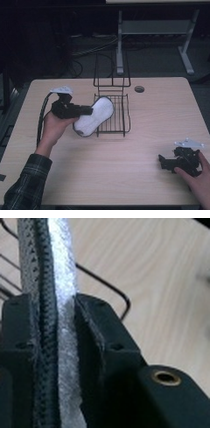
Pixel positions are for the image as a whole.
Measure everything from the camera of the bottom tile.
<question>I want to know how far the spot at (51,304) is from the camera. Roughly is fine.</question>
<answer>It's 0.10 metres away.</answer>
<question>I want to know how far the spot at (177,250) is from the camera. Roughly is fine.</question>
<answer>It's 0.47 metres away.</answer>
<question>I want to know how far the insole near (48,261) is from the camera. Roughly is fine.</question>
<answer>It's 0.11 metres away.</answer>
<question>I want to know how far the spot at (158,362) is from the camera. Roughly is fine.</question>
<answer>It's 0.32 metres away.</answer>
<question>I want to know how far the spot at (41,299) is from the camera. Roughly is fine.</question>
<answer>It's 0.10 metres away.</answer>
